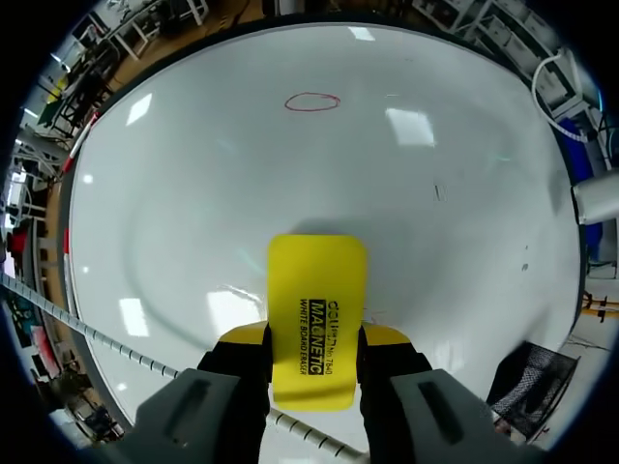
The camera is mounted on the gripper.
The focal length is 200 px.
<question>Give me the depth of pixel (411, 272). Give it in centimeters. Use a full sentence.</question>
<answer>The z-distance from the camera to pixel (411, 272) is 12.4 centimeters.</answer>
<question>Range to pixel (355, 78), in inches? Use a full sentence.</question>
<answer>The estimated depth of pixel (355, 78) from the camera is 5.3 inches.</answer>
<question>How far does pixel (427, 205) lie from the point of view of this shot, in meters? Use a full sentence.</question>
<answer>The depth of pixel (427, 205) is 0.127 meters.</answer>
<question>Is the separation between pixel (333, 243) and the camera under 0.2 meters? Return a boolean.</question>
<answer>true</answer>
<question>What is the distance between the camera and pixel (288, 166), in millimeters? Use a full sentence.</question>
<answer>In this image, the depth of pixel (288, 166) is roughly 129 millimeters.</answer>
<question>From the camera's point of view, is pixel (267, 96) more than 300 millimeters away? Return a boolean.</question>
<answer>false</answer>
